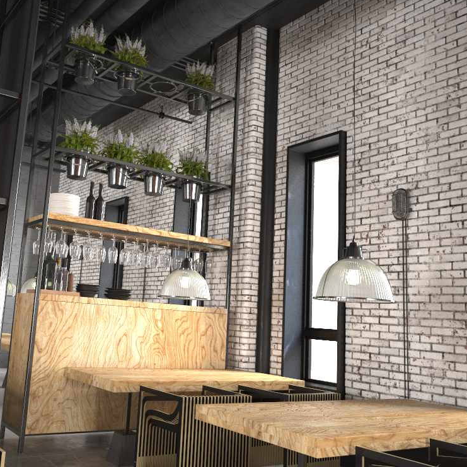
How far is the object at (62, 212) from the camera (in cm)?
584.0
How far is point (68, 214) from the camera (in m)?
5.815
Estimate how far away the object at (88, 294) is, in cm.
587.9
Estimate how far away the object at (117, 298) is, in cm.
604.2
